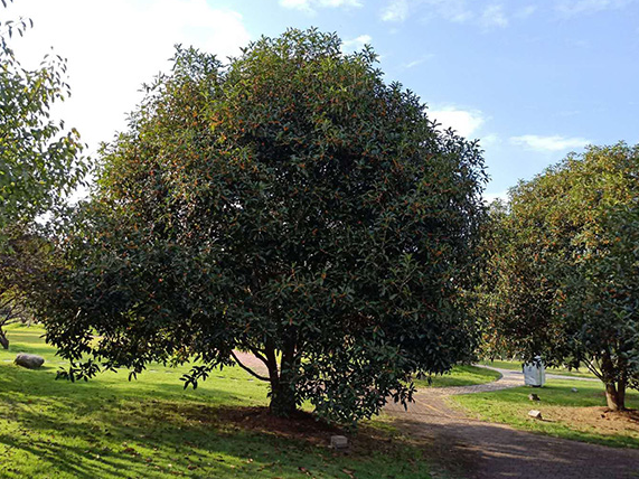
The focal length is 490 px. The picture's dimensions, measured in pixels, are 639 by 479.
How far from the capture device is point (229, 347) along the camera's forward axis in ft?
42.2

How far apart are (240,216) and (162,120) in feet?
17.3

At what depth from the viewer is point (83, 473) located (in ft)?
33.6

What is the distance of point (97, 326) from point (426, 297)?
29.0ft

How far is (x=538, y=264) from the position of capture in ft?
68.1

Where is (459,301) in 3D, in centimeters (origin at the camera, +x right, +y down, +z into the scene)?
(387, 172, 1356)

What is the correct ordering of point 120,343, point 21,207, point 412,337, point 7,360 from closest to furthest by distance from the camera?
point 21,207, point 412,337, point 120,343, point 7,360

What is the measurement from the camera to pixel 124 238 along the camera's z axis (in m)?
12.6

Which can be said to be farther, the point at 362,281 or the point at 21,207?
the point at 362,281

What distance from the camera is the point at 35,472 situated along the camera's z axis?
1004cm

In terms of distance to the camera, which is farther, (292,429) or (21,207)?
(292,429)

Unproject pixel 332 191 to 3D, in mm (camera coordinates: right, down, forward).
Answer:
(345, -1227, 12603)

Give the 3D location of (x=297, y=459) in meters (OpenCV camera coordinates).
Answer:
(-0.58, 5.70, 12.72)

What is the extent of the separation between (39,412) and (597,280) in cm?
1874

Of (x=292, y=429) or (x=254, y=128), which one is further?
(x=292, y=429)

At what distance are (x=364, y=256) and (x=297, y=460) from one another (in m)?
5.55

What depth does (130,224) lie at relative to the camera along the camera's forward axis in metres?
13.8

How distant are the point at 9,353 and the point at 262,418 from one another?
26837 mm

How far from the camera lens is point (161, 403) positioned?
1875 centimetres

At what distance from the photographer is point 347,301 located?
11.9 metres

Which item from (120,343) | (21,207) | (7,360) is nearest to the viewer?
(21,207)

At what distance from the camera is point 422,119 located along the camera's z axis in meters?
14.6

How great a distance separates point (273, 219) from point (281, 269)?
6.02ft
